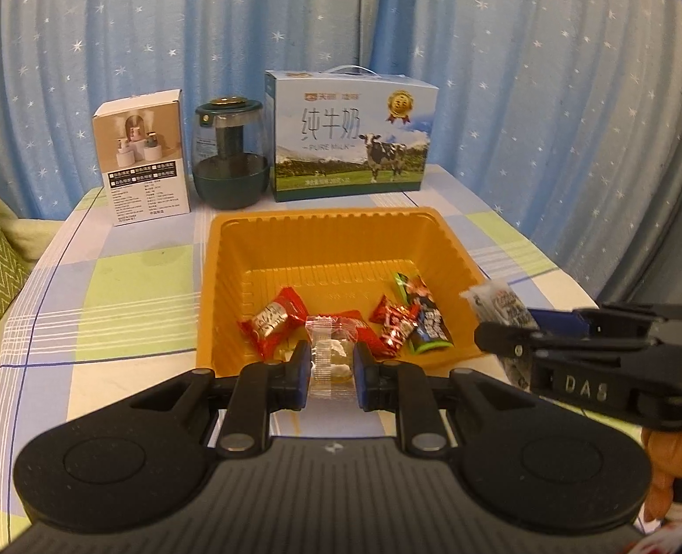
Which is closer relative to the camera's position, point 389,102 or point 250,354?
point 250,354

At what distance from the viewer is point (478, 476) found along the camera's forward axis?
48 millimetres

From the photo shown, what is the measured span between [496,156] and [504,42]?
31.0cm

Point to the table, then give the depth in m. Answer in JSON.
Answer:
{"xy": [123, 289], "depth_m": 0.336}

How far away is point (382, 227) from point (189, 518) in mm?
373

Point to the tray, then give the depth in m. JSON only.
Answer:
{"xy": [324, 237], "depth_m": 0.379}

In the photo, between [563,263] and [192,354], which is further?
[563,263]

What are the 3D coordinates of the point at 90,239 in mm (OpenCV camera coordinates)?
(-388, -55, 397)

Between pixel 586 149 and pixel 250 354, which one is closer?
pixel 250 354

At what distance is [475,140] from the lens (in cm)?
71.3

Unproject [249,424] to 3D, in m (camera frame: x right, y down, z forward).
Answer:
(-0.020, 0.033, 0.066)

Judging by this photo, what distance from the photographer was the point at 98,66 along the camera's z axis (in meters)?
0.53

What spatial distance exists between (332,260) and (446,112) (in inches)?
21.12

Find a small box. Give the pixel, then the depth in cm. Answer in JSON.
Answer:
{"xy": [142, 160], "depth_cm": 39.0}

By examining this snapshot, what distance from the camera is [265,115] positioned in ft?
1.47

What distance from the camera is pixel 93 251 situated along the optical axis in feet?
1.24

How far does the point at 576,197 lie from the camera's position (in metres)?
0.87

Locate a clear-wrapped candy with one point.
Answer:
[332, 355]

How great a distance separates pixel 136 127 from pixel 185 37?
37.8cm

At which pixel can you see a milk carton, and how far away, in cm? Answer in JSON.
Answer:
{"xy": [351, 136], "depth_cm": 48.5}

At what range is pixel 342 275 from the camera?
39.1 cm

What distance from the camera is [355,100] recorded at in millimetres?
448

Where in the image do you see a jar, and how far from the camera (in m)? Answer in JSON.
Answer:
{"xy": [230, 160], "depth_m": 0.447}
